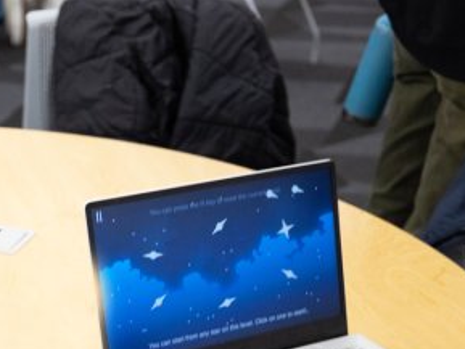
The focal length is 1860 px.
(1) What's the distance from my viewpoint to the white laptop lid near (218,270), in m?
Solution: Roughly 1.879 m.
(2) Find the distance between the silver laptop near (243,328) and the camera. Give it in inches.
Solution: The depth is 75.0 in.
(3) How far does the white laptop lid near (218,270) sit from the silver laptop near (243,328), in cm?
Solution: Just about 7.0 cm.
